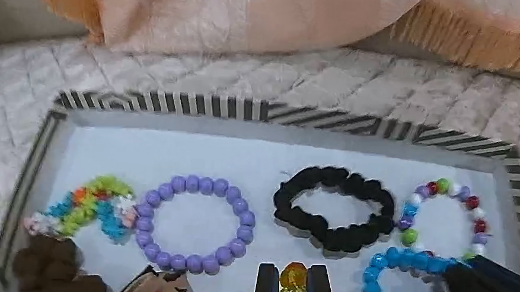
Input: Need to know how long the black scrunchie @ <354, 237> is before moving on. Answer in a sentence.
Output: Tip to tip, the black scrunchie @ <354, 237> measures about 7.2 cm.
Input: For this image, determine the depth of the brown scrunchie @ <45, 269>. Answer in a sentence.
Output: The scene depth at the brown scrunchie @ <45, 269> is 17.1 cm.
